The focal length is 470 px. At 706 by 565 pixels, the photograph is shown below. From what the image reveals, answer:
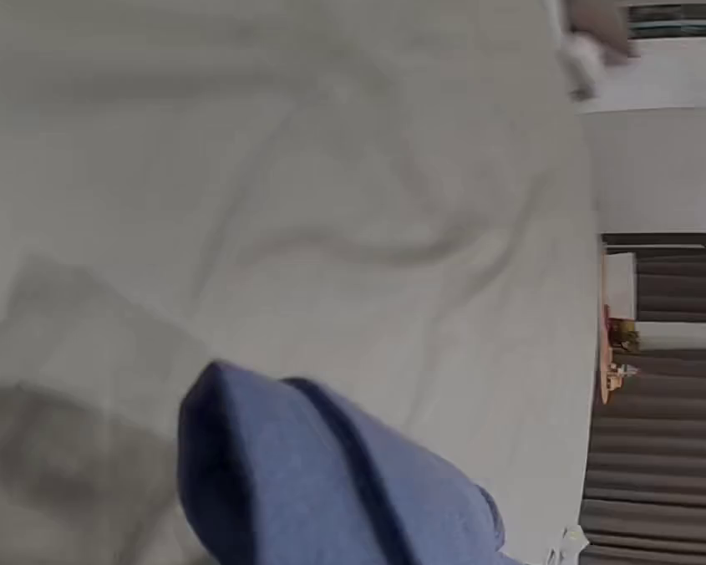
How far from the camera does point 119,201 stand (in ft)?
0.579

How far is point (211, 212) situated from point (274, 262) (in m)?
0.048

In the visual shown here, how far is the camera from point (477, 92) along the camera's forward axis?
533 mm

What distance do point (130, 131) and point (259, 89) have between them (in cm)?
8.7

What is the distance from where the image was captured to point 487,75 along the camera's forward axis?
569 millimetres

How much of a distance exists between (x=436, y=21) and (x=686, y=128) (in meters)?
1.770

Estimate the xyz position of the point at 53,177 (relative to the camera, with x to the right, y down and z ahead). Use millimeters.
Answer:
(-109, -42, 153)

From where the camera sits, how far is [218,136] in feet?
0.729

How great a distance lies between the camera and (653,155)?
70.88 inches

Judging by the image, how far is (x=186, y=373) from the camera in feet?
0.651

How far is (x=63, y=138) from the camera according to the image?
155 millimetres

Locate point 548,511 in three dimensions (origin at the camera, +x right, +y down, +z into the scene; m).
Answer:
(0.327, 0.381, 0.684)

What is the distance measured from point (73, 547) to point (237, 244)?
154 mm

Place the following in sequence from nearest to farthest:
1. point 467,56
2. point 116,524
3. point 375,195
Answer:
point 116,524 → point 375,195 → point 467,56

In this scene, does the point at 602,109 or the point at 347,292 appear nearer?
the point at 347,292

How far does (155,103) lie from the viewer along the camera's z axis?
0.628 feet

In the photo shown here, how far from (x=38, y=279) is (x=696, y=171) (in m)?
2.371

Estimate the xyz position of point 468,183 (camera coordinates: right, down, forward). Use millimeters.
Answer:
(117, -106, 481)

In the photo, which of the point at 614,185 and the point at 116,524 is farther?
the point at 614,185

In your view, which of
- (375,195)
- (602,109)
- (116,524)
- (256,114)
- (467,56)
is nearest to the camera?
(116,524)

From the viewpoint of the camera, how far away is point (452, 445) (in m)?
0.412

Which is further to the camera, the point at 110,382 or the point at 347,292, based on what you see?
the point at 347,292

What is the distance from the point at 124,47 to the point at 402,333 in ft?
0.882
